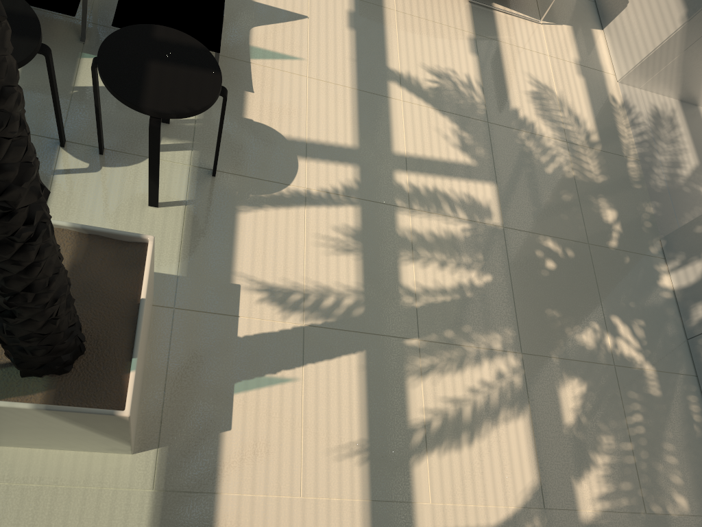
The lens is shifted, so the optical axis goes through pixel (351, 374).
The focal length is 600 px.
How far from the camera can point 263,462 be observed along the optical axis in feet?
11.4

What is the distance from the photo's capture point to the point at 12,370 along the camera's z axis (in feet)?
8.75

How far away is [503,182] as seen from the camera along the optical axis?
5051 mm

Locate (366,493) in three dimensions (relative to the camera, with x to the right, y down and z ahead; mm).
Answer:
(93, 713, 3607)

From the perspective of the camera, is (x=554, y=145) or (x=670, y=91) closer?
(x=554, y=145)

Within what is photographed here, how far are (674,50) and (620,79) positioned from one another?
0.52m

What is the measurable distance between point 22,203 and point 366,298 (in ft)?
8.65

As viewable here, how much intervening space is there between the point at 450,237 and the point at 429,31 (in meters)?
2.32

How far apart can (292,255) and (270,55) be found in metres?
1.88

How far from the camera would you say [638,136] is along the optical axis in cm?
591

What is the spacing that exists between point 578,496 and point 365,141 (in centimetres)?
311

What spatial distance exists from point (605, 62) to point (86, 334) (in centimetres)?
602

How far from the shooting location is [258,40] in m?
4.82

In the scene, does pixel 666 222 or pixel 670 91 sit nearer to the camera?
pixel 666 222

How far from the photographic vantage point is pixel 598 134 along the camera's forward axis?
18.8ft

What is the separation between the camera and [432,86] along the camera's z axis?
17.3 feet

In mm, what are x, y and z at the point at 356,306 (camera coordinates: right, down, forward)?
(40, -470, 4110)

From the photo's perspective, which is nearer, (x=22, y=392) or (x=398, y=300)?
(x=22, y=392)

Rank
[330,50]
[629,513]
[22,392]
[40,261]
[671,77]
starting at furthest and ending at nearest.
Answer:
[671,77] → [330,50] → [629,513] → [22,392] → [40,261]

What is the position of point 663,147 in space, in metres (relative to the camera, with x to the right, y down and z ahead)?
(3.12, -2.27, 5.97)

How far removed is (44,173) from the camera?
379 centimetres

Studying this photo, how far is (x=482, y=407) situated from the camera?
4.10m

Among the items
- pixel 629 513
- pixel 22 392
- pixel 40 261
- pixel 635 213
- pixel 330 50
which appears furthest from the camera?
pixel 635 213
